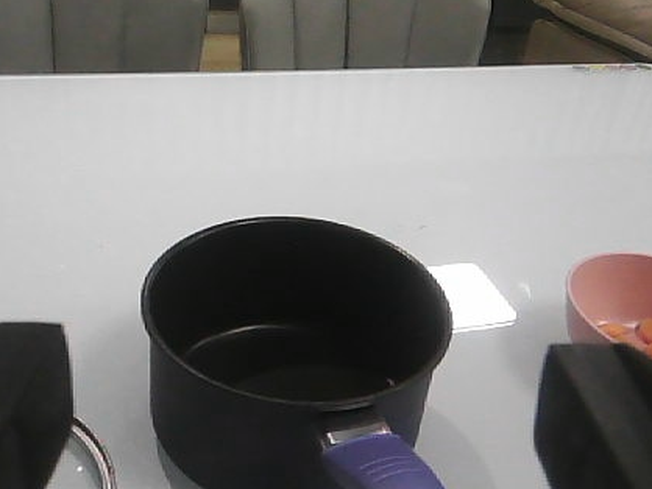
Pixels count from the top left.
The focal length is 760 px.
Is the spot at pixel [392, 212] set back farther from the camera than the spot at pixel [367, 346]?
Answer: Yes.
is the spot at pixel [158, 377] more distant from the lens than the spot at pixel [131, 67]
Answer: No.
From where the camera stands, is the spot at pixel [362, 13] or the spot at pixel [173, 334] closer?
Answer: spot at pixel [173, 334]
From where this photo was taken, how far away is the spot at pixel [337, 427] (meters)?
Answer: 0.360
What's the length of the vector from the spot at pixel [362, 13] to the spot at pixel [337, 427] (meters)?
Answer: 1.181
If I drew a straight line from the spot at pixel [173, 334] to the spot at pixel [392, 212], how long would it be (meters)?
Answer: 0.278
